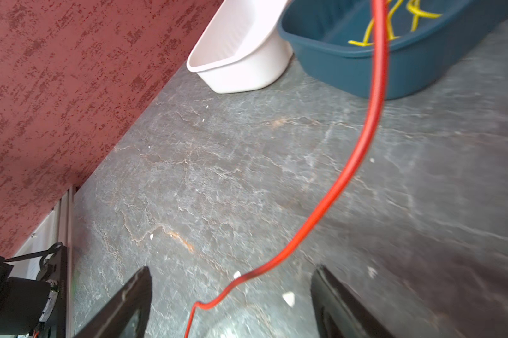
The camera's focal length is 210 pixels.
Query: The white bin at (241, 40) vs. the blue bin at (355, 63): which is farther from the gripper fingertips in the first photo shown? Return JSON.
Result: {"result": "white bin"}
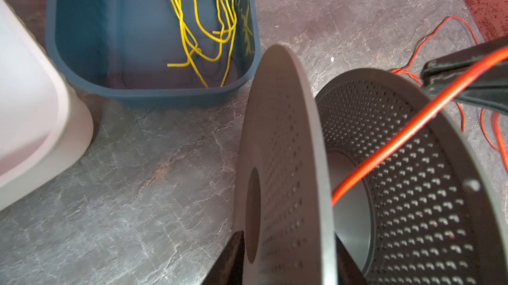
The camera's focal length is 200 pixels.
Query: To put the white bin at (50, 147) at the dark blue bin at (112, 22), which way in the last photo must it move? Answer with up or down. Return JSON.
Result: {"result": "up"}
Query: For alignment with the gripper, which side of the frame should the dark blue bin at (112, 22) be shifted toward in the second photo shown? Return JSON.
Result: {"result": "right"}
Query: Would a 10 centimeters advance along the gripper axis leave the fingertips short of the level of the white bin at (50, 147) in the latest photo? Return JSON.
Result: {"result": false}
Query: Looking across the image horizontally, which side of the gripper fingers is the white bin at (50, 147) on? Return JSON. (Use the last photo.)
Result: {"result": "left"}
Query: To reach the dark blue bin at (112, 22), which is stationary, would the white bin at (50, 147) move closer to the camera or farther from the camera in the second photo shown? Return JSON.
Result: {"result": "farther"}
